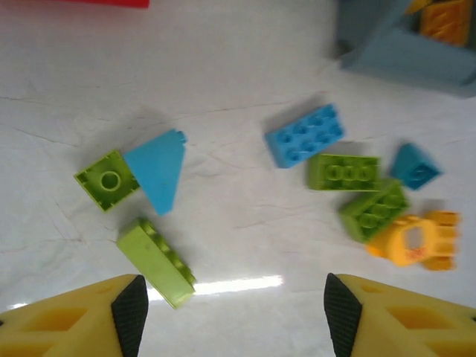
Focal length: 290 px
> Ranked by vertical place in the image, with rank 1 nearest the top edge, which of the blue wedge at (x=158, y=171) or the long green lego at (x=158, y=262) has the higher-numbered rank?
The long green lego.
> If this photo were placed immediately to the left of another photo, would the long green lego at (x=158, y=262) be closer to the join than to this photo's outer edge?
No.
